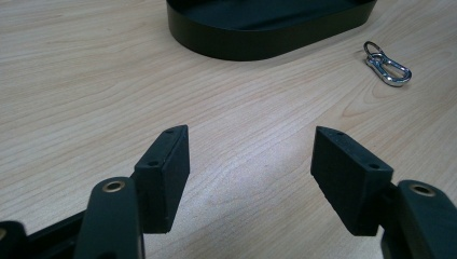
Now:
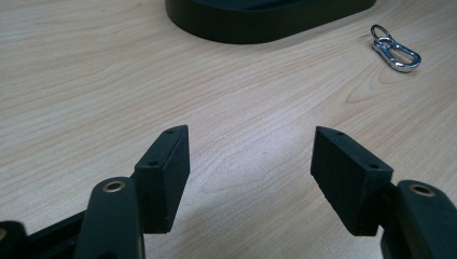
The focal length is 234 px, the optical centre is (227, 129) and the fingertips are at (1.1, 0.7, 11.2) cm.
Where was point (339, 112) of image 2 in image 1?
[336, 125]
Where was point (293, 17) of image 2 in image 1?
[290, 35]
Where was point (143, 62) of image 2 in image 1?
[149, 79]
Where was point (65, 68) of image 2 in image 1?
[74, 86]
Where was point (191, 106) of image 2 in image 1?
[196, 121]
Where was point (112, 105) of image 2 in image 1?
[121, 121]
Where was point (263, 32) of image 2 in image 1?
[262, 50]
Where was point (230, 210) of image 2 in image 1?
[235, 222]
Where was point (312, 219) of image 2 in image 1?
[312, 229]
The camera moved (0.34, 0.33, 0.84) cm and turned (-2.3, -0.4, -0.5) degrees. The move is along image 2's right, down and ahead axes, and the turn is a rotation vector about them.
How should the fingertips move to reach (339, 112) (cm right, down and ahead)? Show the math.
Same point in image 1: (336, 125)
Lens distortion: small
With the camera's turn undone = (336, 125) rotated by (2.3, 0.4, 0.5) degrees = (338, 117)
Parallax in y = 117 − 112 = 5 px, too small to triangulate
Estimated depth ≈ 17.0 cm
Right of the camera = (x − centre x) × depth / focal length = (339 − 227) × 17.0 / 234 = 8.1 cm
Down from the camera = (y − centre y) × depth / focal length = (112 − 129) × 17.0 / 234 = -1.2 cm
Offset = (right, down, depth) − fingertips = (8.1, -1.2, 17.0) − (1.1, 0.7, 11.2) = (7.0, -1.9, 5.8) cm
Between the fingers? no
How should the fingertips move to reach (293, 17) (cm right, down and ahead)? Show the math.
Same point in image 1: (290, 35)
Lens distortion: small
With the camera's turn undone = (290, 35) rotated by (2.3, 0.4, 0.5) degrees = (294, 24)
Parallax in y = 24 − 17 = 7 px, too small to triangulate
Estimated depth ≈ 21.8 cm
Right of the camera = (x − centre x) × depth / focal length = (293 − 227) × 21.8 / 234 = 6.1 cm
Down from the camera = (y − centre y) × depth / focal length = (17 − 129) × 21.8 / 234 = -10.4 cm
Offset = (right, down, depth) − fingertips = (6.1, -10.4, 21.8) − (1.1, 0.7, 11.2) = (5.0, -11.1, 10.6) cm
Between the fingers? no
